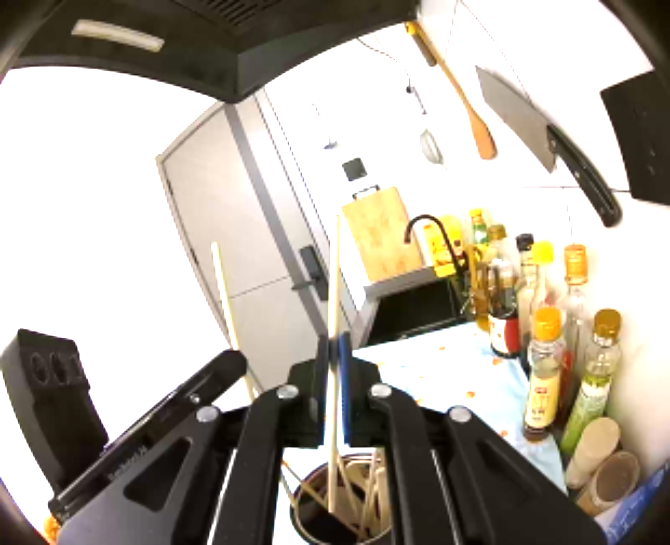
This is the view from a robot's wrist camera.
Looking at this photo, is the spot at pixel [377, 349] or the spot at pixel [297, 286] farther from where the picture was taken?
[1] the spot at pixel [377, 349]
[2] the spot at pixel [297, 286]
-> 2
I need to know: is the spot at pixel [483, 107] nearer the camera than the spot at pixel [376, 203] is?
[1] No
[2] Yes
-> 2
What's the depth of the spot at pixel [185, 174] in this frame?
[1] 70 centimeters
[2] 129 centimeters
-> 2
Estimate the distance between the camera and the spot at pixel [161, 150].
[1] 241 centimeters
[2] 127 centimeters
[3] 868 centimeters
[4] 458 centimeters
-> 2
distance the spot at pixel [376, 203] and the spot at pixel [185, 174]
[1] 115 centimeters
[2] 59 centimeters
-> 1
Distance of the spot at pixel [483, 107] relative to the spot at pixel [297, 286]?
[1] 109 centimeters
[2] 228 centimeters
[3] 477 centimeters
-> 1
